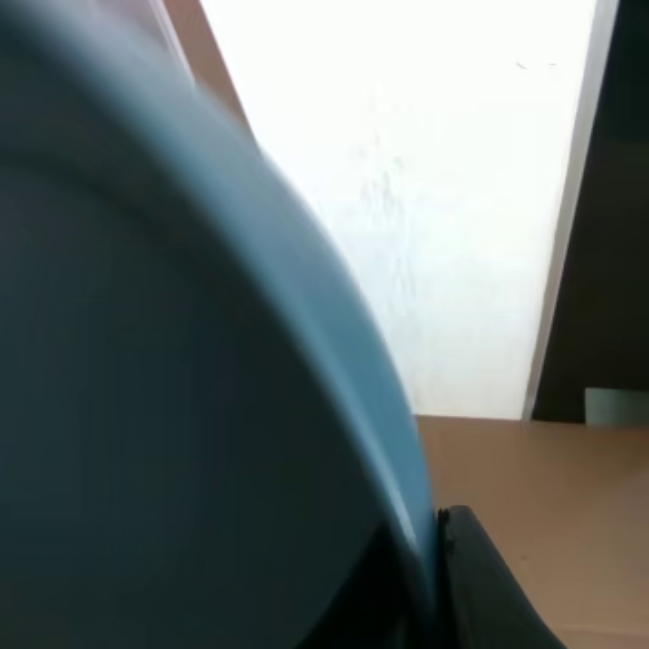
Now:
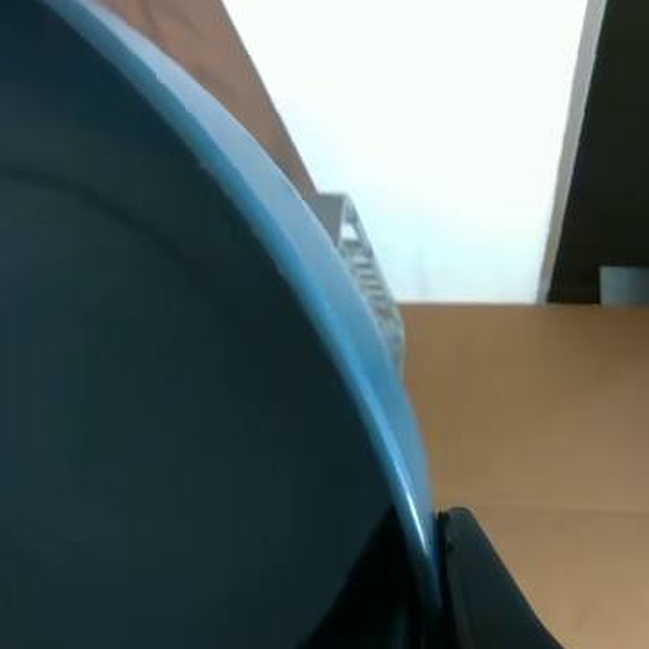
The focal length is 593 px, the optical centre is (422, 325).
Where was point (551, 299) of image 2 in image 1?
[536, 416]
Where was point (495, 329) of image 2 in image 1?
[482, 443]
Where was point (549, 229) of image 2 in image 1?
[536, 351]
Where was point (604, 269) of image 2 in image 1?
[588, 391]
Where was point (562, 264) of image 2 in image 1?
[547, 380]
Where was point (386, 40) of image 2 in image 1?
[397, 187]
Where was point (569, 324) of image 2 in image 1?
[554, 440]
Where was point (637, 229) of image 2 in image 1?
[617, 354]
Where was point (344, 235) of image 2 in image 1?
hidden
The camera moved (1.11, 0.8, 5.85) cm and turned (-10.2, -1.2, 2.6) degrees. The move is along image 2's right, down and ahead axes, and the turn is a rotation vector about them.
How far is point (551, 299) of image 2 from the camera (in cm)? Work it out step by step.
Same point in image 1: (536, 416)
Lens distortion: small
Corrected for the turn = (536, 416) rotated by (10.2, 1.2, -2.6) degrees = (549, 304)
Disparity in y = 304 - 299 = 5 px, too small to triangulate
Estimated depth ≈ 121.3 cm
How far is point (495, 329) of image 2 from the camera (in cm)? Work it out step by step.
Same point in image 1: (482, 443)
Lens distortion: small
Corrected for the turn = (482, 443) rotated by (10.2, 1.2, -2.6) degrees = (496, 333)
Disparity in y = 333 - 329 = 4 px, too small to triangulate
Estimated depth ≈ 120.7 cm
